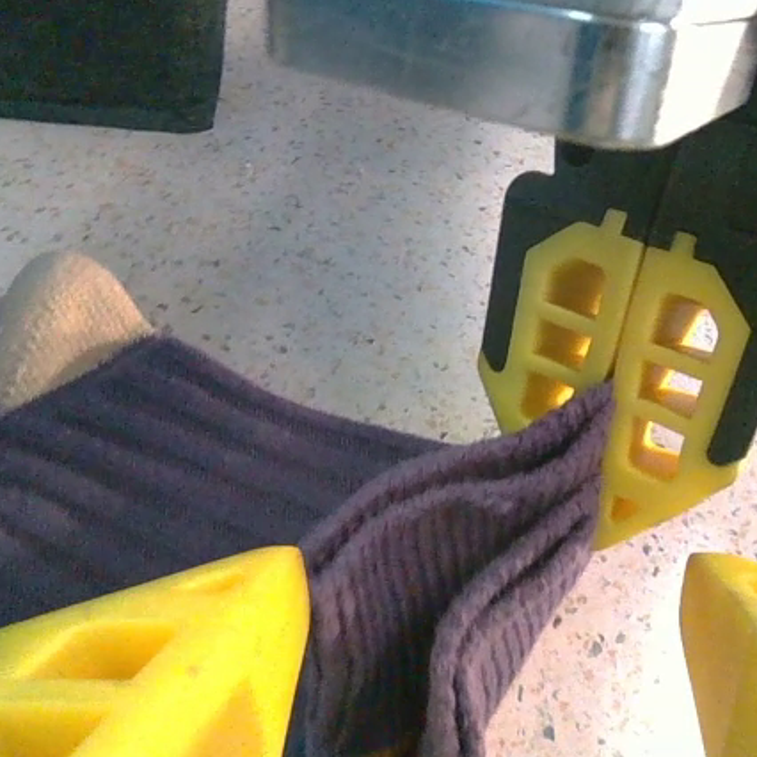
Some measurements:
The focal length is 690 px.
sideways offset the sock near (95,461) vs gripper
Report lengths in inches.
The side offset from the fingertips to the sock near (95,461) works out to 3.9 in left.
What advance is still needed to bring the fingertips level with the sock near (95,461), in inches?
The fingertips would draw even with the sock near (95,461) after a forward move of 2.7 in.
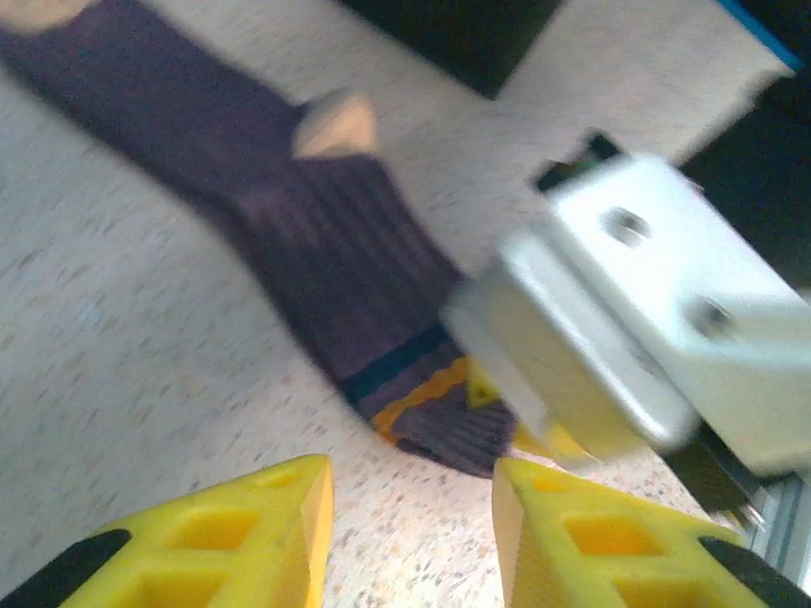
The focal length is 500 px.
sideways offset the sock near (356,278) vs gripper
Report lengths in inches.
The side offset from the fingertips to the sock near (356,278) works out to 1.0 in left.
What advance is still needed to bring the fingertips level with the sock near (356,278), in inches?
The fingertips would draw even with the sock near (356,278) after a forward move of 5.6 in.
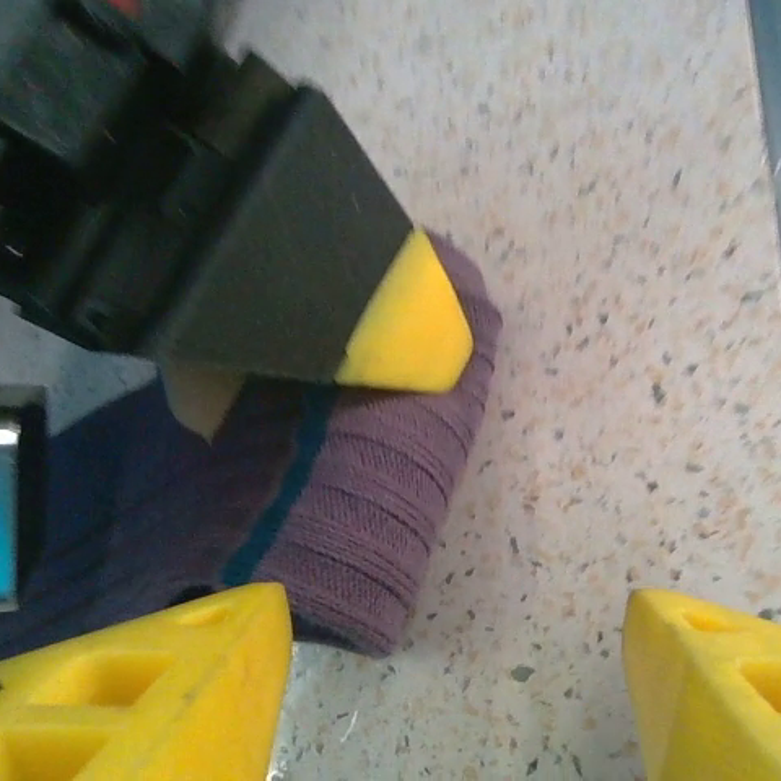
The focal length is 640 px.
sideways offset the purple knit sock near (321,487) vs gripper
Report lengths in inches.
The side offset from the fingertips to the purple knit sock near (321,487) works out to 1.1 in left.
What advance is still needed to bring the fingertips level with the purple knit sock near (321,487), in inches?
The fingertips would draw even with the purple knit sock near (321,487) after a forward move of 1.6 in.
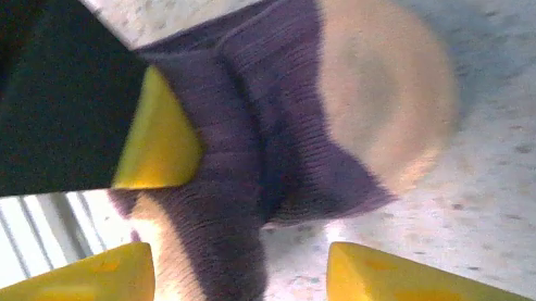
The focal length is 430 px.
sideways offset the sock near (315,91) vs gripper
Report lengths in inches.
The side offset from the fingertips to the sock near (315,91) works out to 1.0 in right.
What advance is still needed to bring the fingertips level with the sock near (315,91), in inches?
The fingertips would draw even with the sock near (315,91) after a forward move of 2.4 in.
